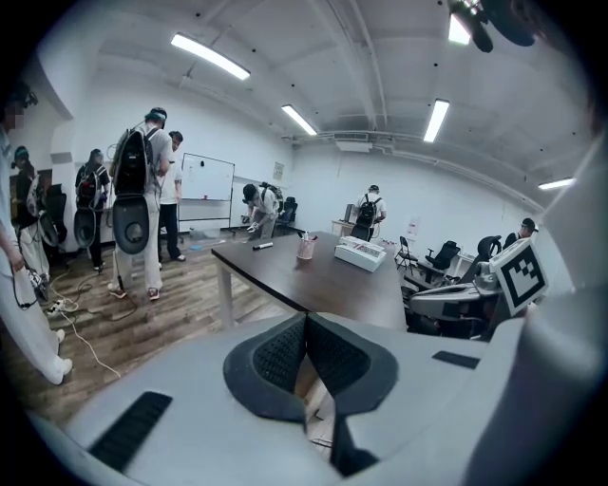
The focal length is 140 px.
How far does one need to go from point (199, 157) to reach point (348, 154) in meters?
3.978

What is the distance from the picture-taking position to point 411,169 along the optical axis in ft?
10.133

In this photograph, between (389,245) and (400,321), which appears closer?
(400,321)

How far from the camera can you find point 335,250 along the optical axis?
0.823 meters

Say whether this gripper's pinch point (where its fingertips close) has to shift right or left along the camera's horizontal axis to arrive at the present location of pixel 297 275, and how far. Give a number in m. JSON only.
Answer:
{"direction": "left", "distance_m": 0.036}

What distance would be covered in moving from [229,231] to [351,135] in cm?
406.3

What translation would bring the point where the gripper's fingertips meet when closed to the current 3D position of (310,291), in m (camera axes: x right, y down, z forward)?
(0.008, 0.106, 0.340)

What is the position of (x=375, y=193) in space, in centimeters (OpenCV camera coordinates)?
(131.7, -92.8, 244.5)

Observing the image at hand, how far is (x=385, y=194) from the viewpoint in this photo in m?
3.560

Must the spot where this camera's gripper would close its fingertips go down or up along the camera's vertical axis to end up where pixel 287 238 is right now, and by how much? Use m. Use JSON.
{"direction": "up", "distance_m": 0.082}

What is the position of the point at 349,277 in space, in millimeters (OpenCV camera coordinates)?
(191, 152, 599)

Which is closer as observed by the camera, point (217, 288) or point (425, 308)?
point (425, 308)

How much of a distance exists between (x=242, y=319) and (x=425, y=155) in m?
4.738

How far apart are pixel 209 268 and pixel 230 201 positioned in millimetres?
2093

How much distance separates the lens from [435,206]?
288.7 centimetres

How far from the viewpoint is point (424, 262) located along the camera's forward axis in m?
3.160

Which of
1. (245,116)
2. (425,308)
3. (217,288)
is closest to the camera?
(425,308)

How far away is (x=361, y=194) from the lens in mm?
3904

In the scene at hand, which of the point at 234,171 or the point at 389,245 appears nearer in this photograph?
the point at 234,171

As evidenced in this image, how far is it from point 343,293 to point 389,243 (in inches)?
150.20

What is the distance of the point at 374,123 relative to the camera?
2.676 metres

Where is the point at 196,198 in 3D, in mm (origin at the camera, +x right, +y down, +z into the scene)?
(-2291, -926, 2531)

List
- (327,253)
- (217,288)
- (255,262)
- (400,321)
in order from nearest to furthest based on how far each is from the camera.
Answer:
(400,321), (255,262), (327,253), (217,288)

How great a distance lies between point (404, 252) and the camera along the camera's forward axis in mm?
3255

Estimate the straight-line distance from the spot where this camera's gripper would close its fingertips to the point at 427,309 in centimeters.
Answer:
18.0

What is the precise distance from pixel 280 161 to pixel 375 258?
4743mm

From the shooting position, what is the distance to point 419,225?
3172 millimetres
